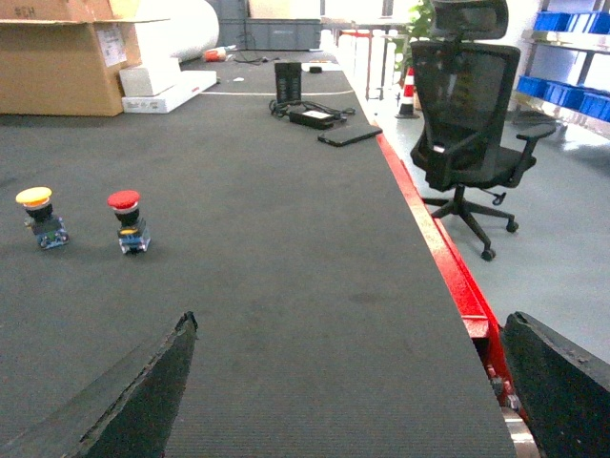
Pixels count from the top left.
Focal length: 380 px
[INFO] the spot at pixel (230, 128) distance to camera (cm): 104.1
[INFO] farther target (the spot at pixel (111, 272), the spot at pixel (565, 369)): spot at pixel (111, 272)
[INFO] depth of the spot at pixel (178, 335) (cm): 8.7
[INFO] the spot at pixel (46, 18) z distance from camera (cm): 102.4
